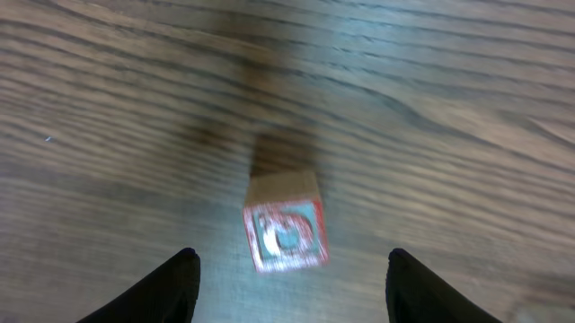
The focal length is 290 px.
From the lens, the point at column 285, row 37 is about 0.116 m away.
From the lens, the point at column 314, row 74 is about 0.121 m away.
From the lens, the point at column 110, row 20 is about 0.113 m away.
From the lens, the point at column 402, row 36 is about 0.117 m away.
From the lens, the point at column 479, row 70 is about 0.121 m away.
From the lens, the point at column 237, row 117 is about 0.125 m away.
